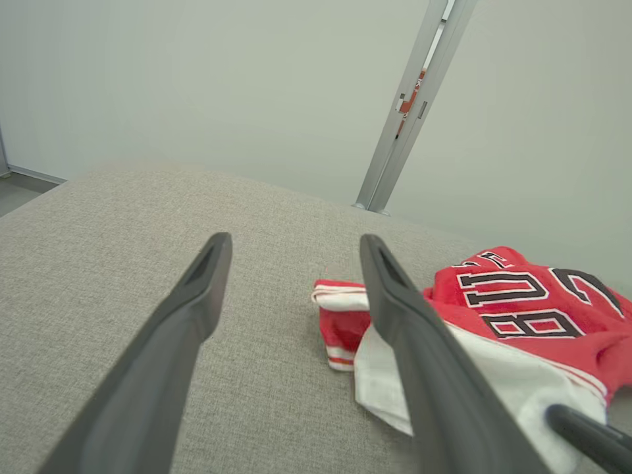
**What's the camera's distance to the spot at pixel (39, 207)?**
~30.3 cm

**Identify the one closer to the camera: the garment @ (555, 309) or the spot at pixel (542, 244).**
the garment @ (555, 309)

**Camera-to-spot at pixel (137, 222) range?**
~30.7 cm

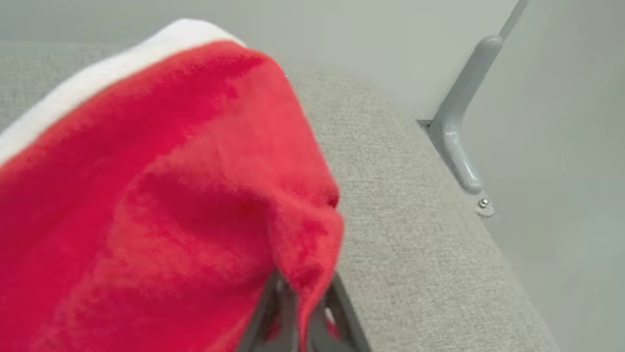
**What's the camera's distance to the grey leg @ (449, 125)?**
~83.4 cm

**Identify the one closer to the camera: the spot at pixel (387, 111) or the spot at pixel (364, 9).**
the spot at pixel (387, 111)

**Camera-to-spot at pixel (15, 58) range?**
~25.8 cm

